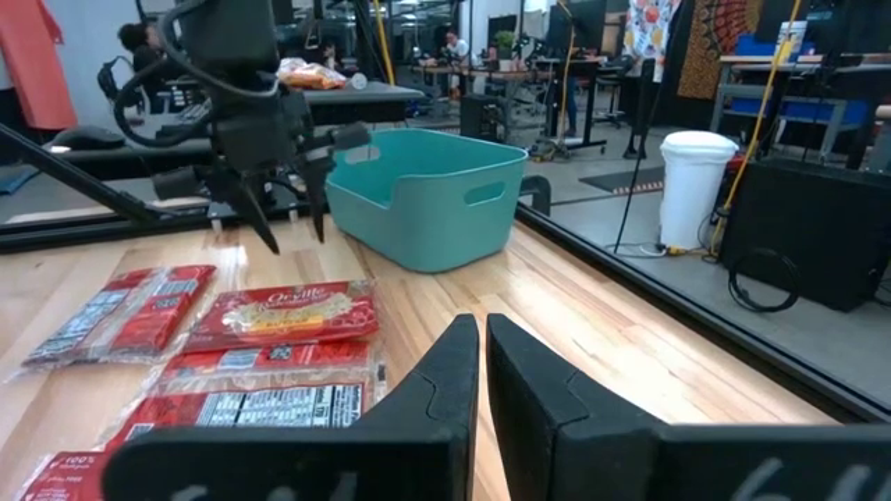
forward gap from fingertips along the tool axis to the basket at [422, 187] (centimeters): 35.4
L/R of the basket w.r.t. gripper: left
